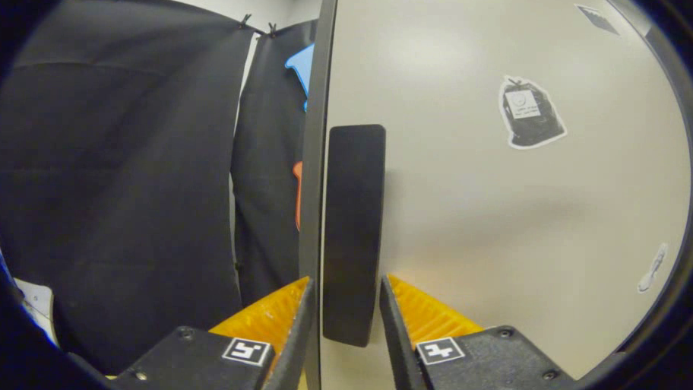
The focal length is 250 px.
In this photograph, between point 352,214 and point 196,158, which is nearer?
point 352,214

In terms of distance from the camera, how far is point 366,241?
135 mm

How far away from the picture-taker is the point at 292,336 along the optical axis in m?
0.079

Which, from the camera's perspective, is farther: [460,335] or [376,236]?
[376,236]

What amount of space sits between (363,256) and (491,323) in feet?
0.338

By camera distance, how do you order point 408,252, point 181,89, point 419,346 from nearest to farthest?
point 419,346, point 408,252, point 181,89

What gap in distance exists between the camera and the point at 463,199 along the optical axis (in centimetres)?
13.5

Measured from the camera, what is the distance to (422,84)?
0.146m

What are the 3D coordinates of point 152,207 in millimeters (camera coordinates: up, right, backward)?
(-58, -652, -629)

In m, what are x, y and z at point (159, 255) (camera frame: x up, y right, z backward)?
(-0.248, -0.647, -0.638)

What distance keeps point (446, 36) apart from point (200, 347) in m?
0.241

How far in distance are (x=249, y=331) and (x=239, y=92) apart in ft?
3.483

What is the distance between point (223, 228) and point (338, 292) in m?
0.845

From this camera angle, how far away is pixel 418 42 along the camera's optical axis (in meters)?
0.146

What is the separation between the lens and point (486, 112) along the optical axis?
0.126 m

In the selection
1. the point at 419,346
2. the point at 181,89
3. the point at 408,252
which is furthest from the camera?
the point at 181,89

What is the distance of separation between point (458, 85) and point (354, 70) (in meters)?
0.084

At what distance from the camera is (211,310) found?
2.511ft

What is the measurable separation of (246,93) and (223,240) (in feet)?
2.295

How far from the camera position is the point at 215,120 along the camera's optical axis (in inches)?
31.82

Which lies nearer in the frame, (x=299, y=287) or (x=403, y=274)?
(x=299, y=287)

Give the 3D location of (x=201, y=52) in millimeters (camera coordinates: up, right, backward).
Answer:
(649, -593, -700)

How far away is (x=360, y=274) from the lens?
137 mm
